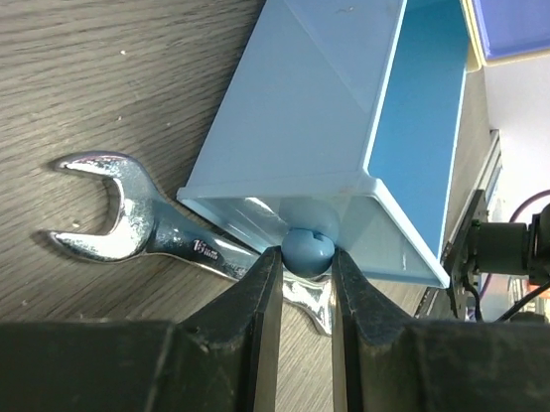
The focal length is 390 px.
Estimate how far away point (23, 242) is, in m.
0.10
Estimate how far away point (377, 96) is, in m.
0.10
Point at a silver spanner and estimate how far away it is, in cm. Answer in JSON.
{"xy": [148, 226], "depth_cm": 12.8}
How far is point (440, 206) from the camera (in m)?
0.16
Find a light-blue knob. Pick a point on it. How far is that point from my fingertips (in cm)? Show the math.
Where the fingertips would meet: at (303, 257), depth: about 14.9 cm
Light-blue knob: at (307, 250), depth: about 12.8 cm
Ahead = object depth - fingertip depth = 12.8 - 14.9 = -2.1 cm
Right of the fingertips: about 0.2 cm
Down from the fingertips: about -0.5 cm
Straight-line distance = sqrt(ahead^2 + right^2 + down^2) = sqrt((-2.1)^2 + 0.2^2 + (-0.5)^2) = 2.2 cm
